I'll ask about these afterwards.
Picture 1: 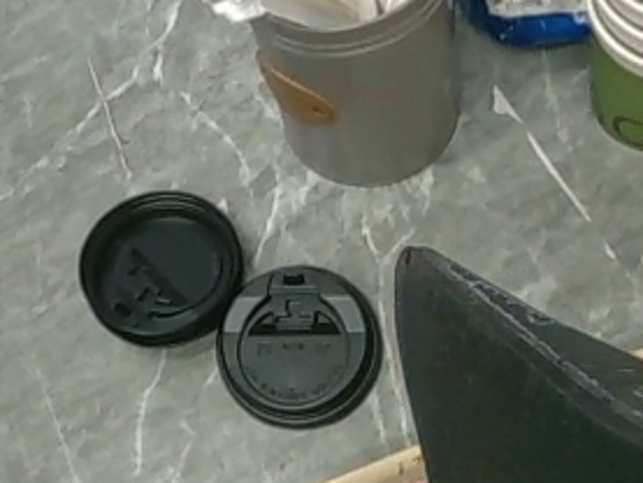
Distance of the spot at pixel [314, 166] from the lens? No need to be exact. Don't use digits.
fifty-five centimetres
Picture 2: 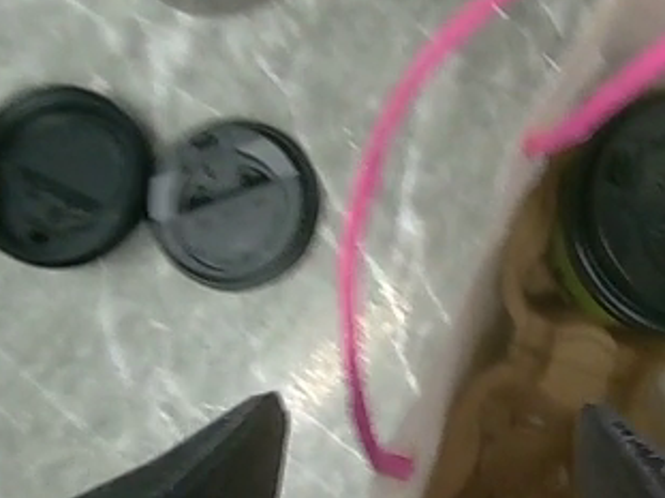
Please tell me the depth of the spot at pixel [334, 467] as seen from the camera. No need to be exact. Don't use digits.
forty-four centimetres
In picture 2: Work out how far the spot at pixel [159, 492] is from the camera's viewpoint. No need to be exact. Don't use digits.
ten centimetres
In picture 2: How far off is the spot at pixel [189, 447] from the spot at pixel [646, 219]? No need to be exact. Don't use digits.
twenty-one centimetres
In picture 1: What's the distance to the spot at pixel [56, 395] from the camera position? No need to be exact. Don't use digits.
fifty-two centimetres
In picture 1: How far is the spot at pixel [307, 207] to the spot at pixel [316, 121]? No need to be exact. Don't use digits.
eight centimetres
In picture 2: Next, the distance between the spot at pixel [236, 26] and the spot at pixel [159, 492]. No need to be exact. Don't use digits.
forty centimetres
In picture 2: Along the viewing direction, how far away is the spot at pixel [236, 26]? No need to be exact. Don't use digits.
forty-seven centimetres
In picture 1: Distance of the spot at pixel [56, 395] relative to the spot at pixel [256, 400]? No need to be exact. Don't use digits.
twelve centimetres
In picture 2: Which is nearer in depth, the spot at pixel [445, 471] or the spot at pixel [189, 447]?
the spot at pixel [189, 447]
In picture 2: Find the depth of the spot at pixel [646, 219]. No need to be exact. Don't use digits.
twenty-eight centimetres
